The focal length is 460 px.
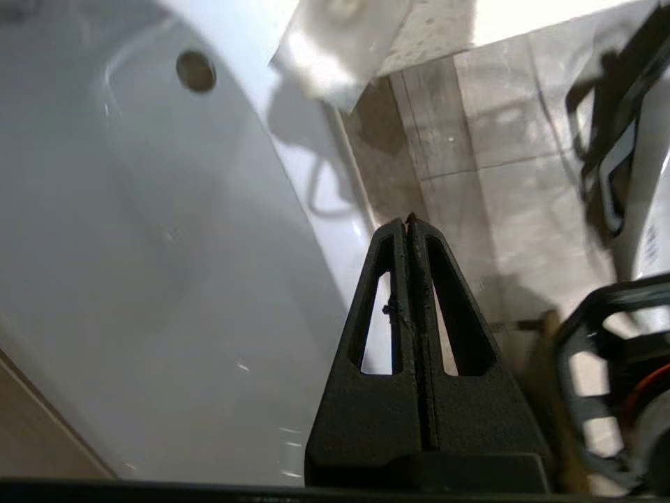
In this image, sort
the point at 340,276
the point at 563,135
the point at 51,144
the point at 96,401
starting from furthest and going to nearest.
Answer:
the point at 563,135
the point at 96,401
the point at 51,144
the point at 340,276

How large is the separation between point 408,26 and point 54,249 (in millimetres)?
756

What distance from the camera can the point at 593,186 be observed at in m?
1.01

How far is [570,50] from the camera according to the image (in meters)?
0.90

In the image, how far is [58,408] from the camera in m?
0.79

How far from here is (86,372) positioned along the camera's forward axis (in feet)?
2.65

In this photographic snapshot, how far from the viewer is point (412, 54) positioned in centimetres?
18.1

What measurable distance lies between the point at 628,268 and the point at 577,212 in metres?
0.24

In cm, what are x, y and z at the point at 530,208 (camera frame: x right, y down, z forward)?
(47.7, -10.5, 108.0)

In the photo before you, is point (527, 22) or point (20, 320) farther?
point (20, 320)

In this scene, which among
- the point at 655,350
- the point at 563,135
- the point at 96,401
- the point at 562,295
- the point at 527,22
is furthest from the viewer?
the point at 562,295

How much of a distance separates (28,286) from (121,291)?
0.428 ft

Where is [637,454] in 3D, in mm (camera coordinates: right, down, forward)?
(160, 107, 225)

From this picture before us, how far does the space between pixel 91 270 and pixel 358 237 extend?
0.54 meters

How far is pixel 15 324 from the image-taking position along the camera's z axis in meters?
0.74

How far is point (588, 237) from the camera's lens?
1.07m

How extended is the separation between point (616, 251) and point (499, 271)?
33.4 centimetres

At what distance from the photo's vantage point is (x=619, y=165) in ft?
2.73

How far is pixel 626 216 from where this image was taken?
0.83 metres

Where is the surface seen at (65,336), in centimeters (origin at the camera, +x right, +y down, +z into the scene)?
(-44.4, 14.1, 77.8)

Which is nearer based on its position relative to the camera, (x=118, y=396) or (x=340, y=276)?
(x=340, y=276)

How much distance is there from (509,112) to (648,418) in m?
0.90

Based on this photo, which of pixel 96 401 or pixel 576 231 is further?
pixel 576 231
